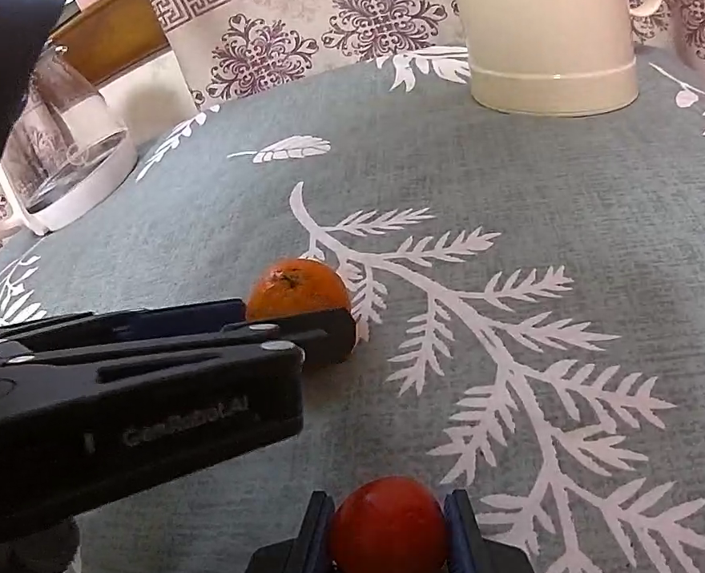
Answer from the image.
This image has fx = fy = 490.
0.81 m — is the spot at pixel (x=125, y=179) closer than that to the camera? yes
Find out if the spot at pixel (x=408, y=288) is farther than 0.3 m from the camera no
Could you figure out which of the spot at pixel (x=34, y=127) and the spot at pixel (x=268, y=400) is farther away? the spot at pixel (x=34, y=127)
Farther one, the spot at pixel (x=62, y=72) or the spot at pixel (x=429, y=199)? the spot at pixel (x=62, y=72)
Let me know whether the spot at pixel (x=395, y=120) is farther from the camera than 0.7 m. no
